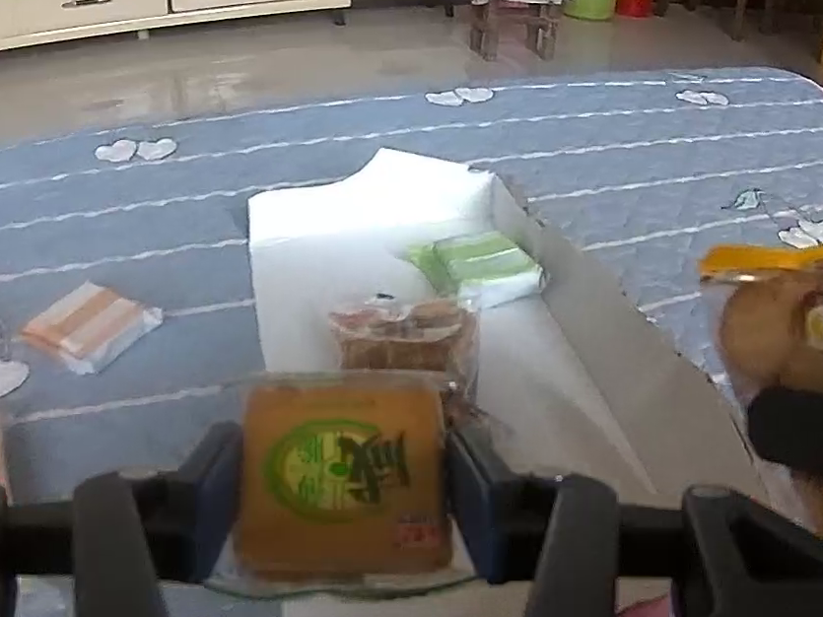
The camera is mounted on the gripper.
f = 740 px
Starting a slow downward pan at the top of the picture, which would a viewer see before the other: the green-and-white packet at (477, 265) or the green logo?
the green-and-white packet
Assuming identical actual sizes, which would cover fewer pixels: the green-and-white packet at (477, 265) or the green logo?
the green-and-white packet
Cropping away the upper part of the picture bit by bit, which of the green-and-white packet at (477, 265) or the green logo is the last to remain?
the green logo
Told to pick the object farther right in the photo, which should the robot choose: the green-and-white packet at (477, 265) or the green logo?
the green-and-white packet
If the image were flipped vertically, which would be further left, the green-and-white packet at (477, 265) or the green logo?
the green logo
